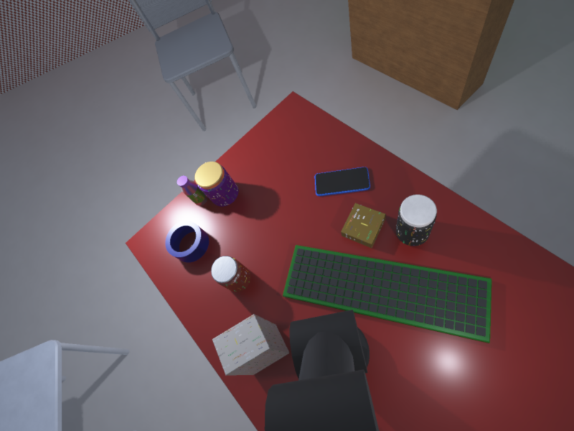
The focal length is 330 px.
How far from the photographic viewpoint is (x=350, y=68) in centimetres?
220.8

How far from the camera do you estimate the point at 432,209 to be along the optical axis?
2.202 feet

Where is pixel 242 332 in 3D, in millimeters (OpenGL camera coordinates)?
(-84, -221, -624)

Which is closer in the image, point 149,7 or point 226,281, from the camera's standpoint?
point 226,281

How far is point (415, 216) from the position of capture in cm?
67.3

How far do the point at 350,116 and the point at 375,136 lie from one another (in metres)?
0.217

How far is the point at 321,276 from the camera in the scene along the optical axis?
777 millimetres

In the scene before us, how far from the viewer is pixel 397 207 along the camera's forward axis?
2.697 ft

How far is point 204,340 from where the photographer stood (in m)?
0.797

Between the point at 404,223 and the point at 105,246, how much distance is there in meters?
1.958

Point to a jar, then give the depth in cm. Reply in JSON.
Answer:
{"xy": [230, 274], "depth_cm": 75.0}

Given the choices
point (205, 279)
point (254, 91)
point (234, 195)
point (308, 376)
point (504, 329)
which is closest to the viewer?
point (308, 376)

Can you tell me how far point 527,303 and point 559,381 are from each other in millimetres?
142

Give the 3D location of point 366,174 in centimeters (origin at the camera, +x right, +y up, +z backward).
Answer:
(20.8, 10.6, -87.1)

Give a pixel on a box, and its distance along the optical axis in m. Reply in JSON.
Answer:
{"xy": [250, 346], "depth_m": 0.610}

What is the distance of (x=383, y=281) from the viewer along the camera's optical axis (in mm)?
740

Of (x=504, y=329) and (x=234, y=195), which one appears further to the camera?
(x=234, y=195)

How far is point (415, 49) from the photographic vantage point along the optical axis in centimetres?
178.7

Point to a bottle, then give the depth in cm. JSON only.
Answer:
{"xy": [191, 190], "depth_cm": 89.8}

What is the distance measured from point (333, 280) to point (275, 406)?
442 millimetres
